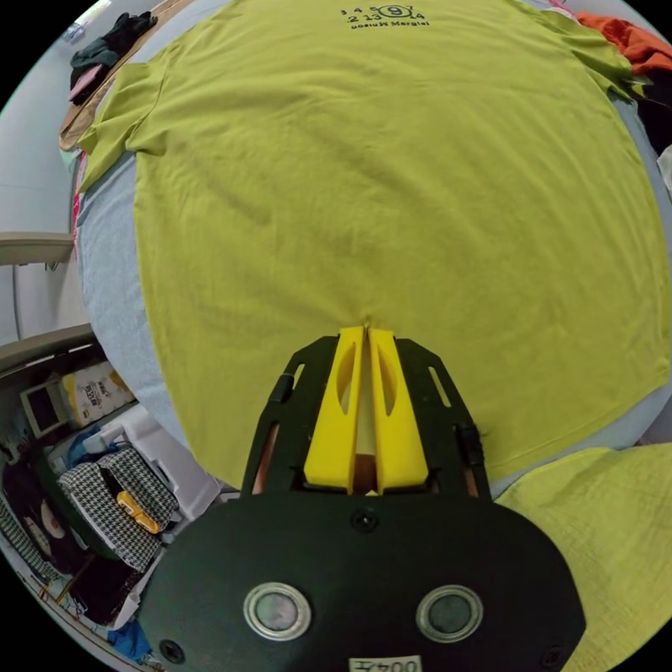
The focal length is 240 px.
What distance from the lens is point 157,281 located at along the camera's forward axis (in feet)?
0.54

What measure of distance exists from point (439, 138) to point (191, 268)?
0.644 ft

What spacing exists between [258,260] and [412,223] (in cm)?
10.0

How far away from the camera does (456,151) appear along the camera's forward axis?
4.58 inches

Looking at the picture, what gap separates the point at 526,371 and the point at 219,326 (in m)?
0.22

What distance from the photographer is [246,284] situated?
0.500ft

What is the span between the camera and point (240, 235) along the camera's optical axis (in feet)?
0.48

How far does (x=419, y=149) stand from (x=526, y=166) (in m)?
0.08

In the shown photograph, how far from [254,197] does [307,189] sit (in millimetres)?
37

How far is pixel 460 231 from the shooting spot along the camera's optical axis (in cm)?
12.7

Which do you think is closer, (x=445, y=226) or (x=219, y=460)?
(x=445, y=226)

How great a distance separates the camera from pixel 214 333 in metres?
0.16

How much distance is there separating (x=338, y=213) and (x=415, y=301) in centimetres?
7.3

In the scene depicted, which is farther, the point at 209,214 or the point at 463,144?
the point at 209,214

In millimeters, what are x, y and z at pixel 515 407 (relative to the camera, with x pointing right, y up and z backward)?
(130, -53, -139)

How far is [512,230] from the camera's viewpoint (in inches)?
4.74

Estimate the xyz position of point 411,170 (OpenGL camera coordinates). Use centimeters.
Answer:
(4.5, 10.5, -12.4)

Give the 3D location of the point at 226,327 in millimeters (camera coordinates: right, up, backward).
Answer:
(-77, 6, -160)

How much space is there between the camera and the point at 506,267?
125mm

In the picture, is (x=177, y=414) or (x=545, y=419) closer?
(x=545, y=419)

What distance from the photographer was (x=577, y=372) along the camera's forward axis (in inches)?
4.97
